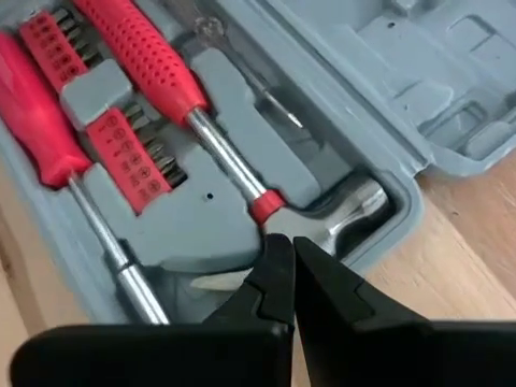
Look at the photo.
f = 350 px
Operator: Tell me the distance from the camera to the red bit holder at 129,165. (Unit: inches) Number only.
Robot: 5.5
Operator: Estimate the camera's range to the red-handled screwdriver at 29,109. (Unit: inches) Number only.
Robot: 5.7
Operator: How much jaw opening does the red bit holder at 129,165 require (inches)? Number only.
Robot: 0.7
Operator: how far is the red-handled screwdriver at 29,109 from the red bit holder at 129,165 in real life
(Unit: inches) Number only.
Robot: 2.0
